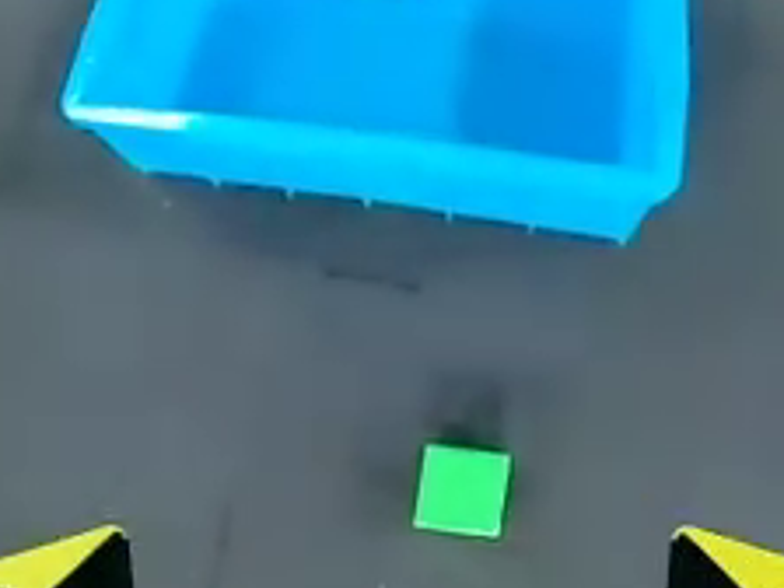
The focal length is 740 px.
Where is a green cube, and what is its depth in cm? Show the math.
Pixel: (460, 481)
Opposite edges: (456, 535), (468, 448)
Size in pixels = √((468 - 456)² + (535 - 448)²) = 88 px
Actual size ≈ 3.1 cm
Distance from the camera = focal length · actual size / size in pixels = 740 · 3.1 / 88 = 26.1 cm
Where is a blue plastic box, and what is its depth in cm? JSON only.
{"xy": [509, 85], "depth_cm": 31.2}
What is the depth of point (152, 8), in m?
0.29
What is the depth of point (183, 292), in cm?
29.9
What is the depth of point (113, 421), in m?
0.29
